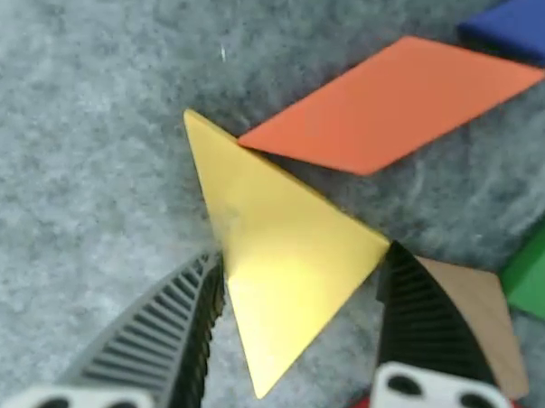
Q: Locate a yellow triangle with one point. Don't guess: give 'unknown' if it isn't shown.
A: column 282, row 261
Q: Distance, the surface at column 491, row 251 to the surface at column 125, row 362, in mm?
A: 104 mm
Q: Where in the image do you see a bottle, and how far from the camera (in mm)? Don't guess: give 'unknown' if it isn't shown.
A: unknown
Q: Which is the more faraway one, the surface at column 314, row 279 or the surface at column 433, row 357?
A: the surface at column 314, row 279
